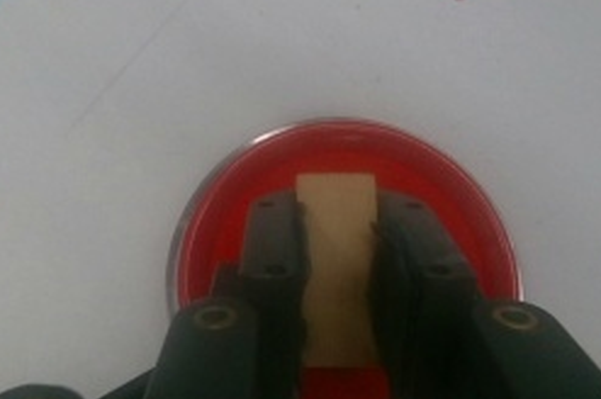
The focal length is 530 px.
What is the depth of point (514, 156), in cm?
14.5
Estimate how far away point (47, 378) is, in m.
0.12
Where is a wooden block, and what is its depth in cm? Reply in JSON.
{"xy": [336, 195], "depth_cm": 9.6}
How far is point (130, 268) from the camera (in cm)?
12.9
